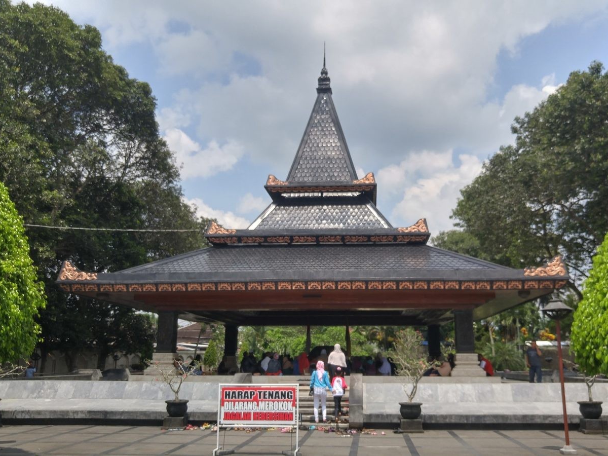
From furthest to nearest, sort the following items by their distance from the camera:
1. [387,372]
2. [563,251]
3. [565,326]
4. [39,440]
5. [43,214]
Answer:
[565,326] → [563,251] → [43,214] → [387,372] → [39,440]

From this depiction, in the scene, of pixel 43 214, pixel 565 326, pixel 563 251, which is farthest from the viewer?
pixel 565 326

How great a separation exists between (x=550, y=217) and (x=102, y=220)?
73.5 ft

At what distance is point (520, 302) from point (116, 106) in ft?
68.5

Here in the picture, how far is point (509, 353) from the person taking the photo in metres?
31.8

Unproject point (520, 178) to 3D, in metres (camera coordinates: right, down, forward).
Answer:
(10.40, -2.38, 26.13)

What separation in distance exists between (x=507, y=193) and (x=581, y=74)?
6.45 metres

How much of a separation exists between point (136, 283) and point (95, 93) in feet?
48.4

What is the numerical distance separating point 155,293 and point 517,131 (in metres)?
21.8

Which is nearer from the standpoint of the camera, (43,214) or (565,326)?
(43,214)

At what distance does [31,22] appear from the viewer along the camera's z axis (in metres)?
22.9

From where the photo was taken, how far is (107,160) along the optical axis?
87.6ft

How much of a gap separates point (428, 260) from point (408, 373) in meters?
5.17

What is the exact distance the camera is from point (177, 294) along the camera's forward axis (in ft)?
51.1

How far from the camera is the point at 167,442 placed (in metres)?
9.60

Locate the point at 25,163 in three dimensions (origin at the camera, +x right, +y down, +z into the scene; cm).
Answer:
(-987, -229, 1943)

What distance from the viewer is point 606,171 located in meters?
22.6

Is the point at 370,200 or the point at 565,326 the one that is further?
the point at 565,326

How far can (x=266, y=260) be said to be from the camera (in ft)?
53.7

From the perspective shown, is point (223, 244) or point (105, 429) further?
point (223, 244)

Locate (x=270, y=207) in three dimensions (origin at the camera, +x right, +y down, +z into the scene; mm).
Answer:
(-1209, -746, 19873)

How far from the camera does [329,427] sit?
11.0 metres

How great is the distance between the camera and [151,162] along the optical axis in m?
29.1
